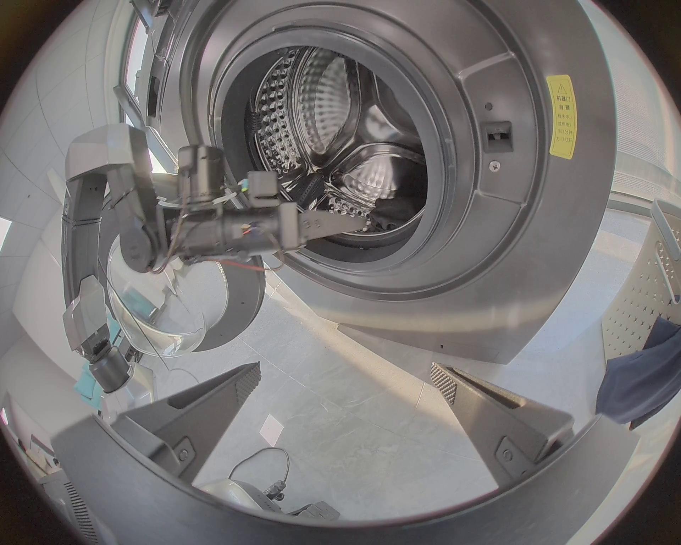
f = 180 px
### From where this photo was taken, how far away is the spot at <334, 374>?
19.9 inches

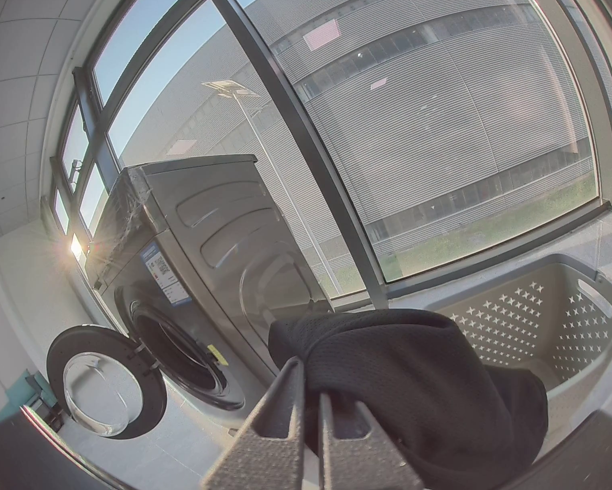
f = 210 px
### From where this photo was taken, how far away is the spot at <383, 112>?
30.3 inches

